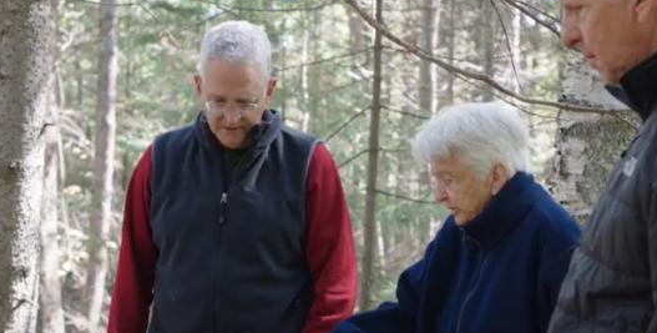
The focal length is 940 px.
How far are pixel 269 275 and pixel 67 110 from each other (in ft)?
34.4

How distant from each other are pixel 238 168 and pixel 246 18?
5.45 metres

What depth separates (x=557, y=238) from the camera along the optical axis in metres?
2.20

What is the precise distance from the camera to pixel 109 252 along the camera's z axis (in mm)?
13246

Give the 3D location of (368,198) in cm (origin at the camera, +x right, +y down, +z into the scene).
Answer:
(27, 22, 635)

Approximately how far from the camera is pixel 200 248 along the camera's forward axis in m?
2.86

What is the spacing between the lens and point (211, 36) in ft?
9.32

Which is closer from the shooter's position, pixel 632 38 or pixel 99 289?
pixel 632 38

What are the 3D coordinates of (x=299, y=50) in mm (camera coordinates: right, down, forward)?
(-462, -1881, 15293)

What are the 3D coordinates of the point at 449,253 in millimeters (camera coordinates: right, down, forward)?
(319, 230, 2451)

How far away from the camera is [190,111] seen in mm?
14071

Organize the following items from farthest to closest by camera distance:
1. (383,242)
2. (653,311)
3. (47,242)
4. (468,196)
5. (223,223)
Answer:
(383,242) → (47,242) → (223,223) → (468,196) → (653,311)

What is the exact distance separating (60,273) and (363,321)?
994 cm

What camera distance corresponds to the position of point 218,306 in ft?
9.26

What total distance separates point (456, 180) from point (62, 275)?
11026mm

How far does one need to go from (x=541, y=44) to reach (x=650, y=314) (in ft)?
31.4

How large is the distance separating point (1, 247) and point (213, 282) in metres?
0.93

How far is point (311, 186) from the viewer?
9.54ft

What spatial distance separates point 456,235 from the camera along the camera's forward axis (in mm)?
2464

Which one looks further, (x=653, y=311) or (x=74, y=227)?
(x=74, y=227)

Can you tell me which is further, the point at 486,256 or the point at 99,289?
the point at 99,289

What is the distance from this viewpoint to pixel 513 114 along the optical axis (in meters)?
2.35

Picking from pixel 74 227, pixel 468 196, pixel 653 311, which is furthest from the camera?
pixel 74 227
